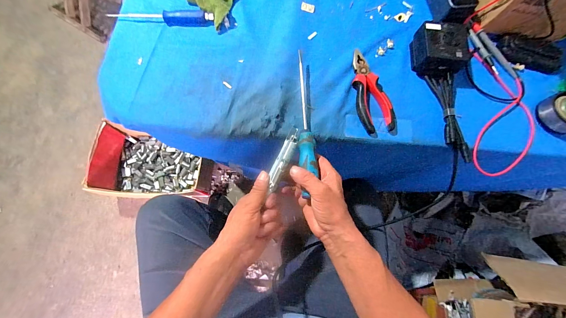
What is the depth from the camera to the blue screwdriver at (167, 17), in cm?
44.0
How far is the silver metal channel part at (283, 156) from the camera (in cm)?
37.0
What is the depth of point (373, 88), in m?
0.403
